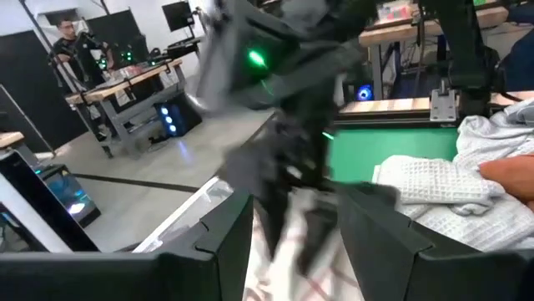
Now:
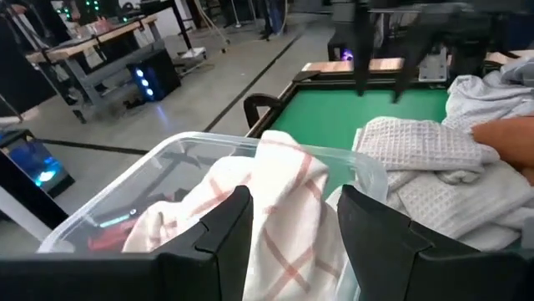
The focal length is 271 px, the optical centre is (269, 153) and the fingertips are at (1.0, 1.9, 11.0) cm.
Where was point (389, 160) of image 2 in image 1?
[405, 194]
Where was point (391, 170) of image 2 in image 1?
[408, 203]
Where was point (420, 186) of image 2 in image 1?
[435, 218]
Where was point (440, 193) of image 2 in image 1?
[453, 224]
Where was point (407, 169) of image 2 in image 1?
[422, 202]
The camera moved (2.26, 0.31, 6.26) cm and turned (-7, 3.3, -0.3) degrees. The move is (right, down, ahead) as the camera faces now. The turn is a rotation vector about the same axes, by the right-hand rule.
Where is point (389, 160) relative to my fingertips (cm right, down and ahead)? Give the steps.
Same point in image 1: (405, 194)
Lens distortion: small
Corrected for the turn = (405, 194) rotated by (7, -3.3, 0.3) degrees = (385, 161)
Disparity in x = 385 − 389 = -4 px, too small to triangulate
Depth by eye ≈ 33.7 cm
Right of the camera = (x − centre x) × depth / focal length = (389 − 269) × 33.7 / 271 = 14.9 cm
Down from the camera = (y − centre y) × depth / focal length = (160 − 153) × 33.7 / 271 = 0.9 cm
From the fingertips = (right, down, depth) − fingertips = (14.9, 0.9, 33.7) − (1.0, 1.9, 11.0) = (13.9, -1.0, 22.7) cm
Is that point where the fingertips would close? no
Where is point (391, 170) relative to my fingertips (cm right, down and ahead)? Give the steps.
Same point in image 1: (408, 203)
Lens distortion: small
Corrected for the turn = (408, 203) rotated by (7, -3.3, 0.3) degrees = (387, 169)
Disparity in x = 387 − 391 = -4 px, too small to triangulate
Depth by eye ≈ 33.6 cm
Right of the camera ≈ 15.3 cm
Down from the camera ≈ 2.1 cm
From the fingertips = (right, down, depth) − fingertips = (15.3, 2.1, 33.6) − (1.0, 1.9, 11.0) = (14.3, 0.2, 22.6) cm
Is that point where the fingertips would close? no
